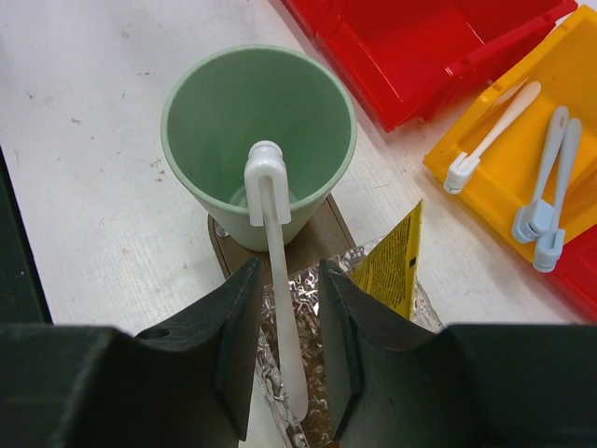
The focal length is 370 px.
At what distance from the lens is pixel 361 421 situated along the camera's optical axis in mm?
66

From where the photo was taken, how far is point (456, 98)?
0.360m

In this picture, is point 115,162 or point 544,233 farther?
point 115,162

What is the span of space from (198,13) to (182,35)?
3.2 centimetres

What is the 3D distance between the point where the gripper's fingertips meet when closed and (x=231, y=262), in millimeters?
133

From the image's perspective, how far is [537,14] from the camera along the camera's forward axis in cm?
32.0

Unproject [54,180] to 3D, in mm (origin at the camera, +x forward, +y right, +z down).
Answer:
(315, -210, -36)

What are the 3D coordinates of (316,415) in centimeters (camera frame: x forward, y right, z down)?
(17.5, 1.0, 9.2)

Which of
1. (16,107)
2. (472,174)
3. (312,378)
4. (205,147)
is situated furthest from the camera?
(16,107)

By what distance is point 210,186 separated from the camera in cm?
23.0

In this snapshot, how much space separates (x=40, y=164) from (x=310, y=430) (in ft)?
1.024

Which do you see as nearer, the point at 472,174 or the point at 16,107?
the point at 472,174

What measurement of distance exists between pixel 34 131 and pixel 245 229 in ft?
0.883

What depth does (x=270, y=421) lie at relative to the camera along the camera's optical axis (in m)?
0.265

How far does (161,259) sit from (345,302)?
237 millimetres

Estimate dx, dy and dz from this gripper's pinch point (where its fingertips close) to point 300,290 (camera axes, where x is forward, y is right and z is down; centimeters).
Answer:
(4.0, 0.5, 1.6)

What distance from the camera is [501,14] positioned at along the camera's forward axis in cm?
34.8

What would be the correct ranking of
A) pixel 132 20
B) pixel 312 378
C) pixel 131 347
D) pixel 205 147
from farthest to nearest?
1. pixel 132 20
2. pixel 205 147
3. pixel 312 378
4. pixel 131 347

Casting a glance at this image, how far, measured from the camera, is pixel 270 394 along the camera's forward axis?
0.174 metres

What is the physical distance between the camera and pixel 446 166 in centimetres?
29.6

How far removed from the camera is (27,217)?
0.304 meters

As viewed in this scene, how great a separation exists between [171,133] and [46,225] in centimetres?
21.1

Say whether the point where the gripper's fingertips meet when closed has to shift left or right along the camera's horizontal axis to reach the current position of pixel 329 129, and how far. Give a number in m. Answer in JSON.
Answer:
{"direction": "right", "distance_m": 0.020}

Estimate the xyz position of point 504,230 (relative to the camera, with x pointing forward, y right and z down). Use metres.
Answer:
(0.289, 0.165, 0.006)

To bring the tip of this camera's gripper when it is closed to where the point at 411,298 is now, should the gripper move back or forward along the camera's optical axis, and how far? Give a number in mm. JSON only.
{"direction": "back", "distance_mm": 28}

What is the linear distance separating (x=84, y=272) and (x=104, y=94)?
16.8cm

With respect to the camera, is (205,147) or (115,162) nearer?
(205,147)
